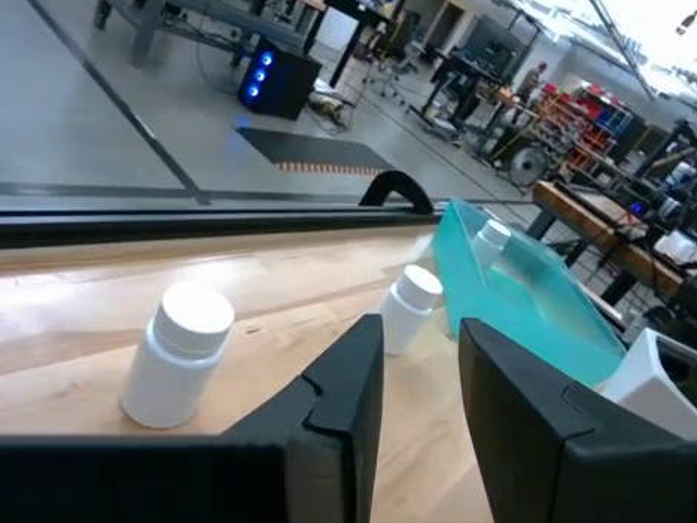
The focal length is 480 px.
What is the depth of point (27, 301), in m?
0.28
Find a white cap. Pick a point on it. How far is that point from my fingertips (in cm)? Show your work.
Where the fingertips would meet: pixel (427, 343), depth ≈ 11.0 cm
White cap: pixel (195, 312), depth ≈ 23.5 cm
Forward = object depth − fingertip depth = 23.5 − 11.0 = 12.5 cm
Right of the fingertips ≈ -10.1 cm
Down from the fingertips ≈ 0.7 cm
Distance = √(forward² + right² + down²) = √(12.5² + (-10.1)² + 0.7²) = 16.1 cm
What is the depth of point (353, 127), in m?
4.75
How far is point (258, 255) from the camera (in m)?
0.44
